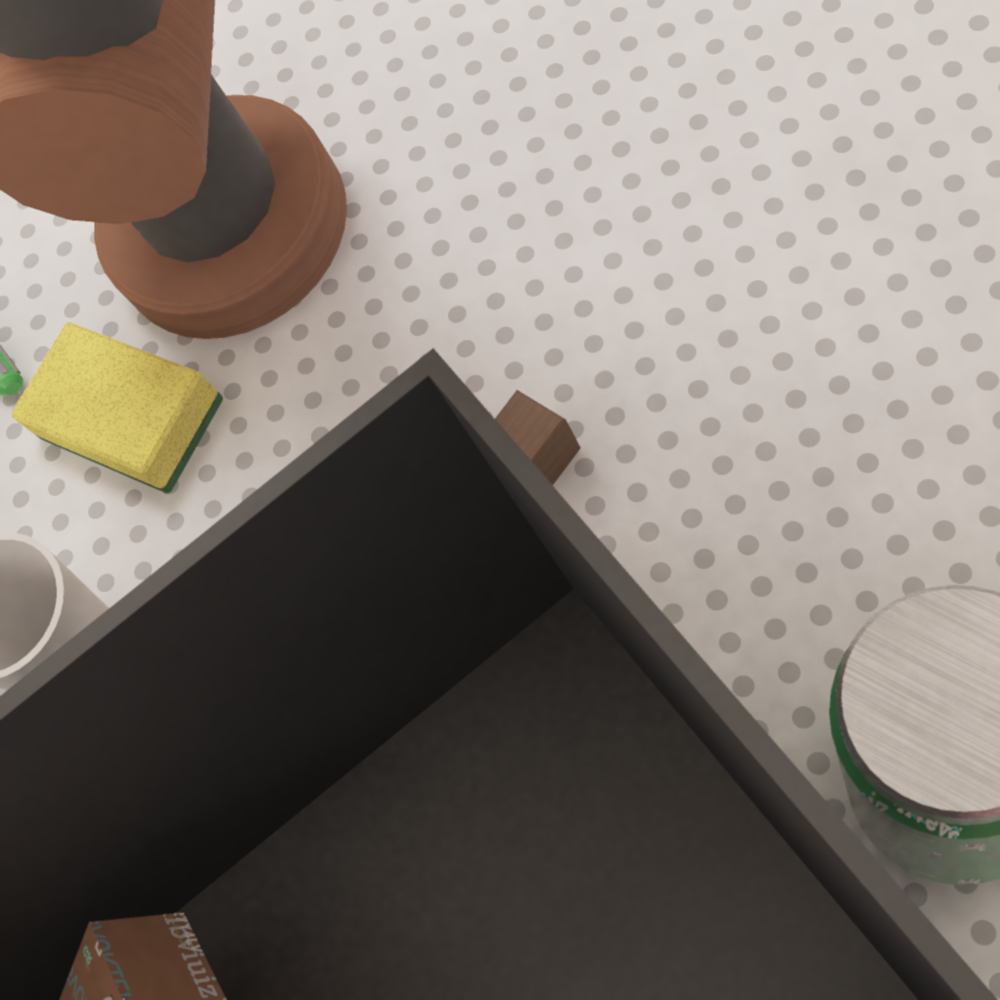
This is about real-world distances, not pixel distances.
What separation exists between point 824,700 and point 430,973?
0.198 metres

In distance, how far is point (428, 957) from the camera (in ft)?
2.102

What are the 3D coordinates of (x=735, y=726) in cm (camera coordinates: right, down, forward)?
(6.5, 6.2, 42.3)

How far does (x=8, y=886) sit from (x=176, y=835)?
0.074 meters

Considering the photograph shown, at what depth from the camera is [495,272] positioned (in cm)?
75.9

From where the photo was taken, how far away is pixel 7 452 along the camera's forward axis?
2.608 feet

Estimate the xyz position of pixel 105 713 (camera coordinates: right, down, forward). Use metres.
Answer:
(-0.133, 0.072, 0.519)

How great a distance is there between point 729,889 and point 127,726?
0.818 feet

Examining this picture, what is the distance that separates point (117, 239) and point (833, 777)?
1.439 feet

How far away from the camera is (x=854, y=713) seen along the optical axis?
50.5cm

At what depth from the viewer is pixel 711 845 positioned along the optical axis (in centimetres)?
62.8

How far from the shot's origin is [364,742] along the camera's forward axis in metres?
0.667

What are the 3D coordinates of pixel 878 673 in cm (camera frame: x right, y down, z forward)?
(12.4, 5.7, 50.8)

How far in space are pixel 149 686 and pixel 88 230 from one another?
0.389 m

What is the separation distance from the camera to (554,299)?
744mm

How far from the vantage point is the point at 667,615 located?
67.2 cm

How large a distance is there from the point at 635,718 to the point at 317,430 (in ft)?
0.709

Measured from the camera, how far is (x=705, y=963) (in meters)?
0.612
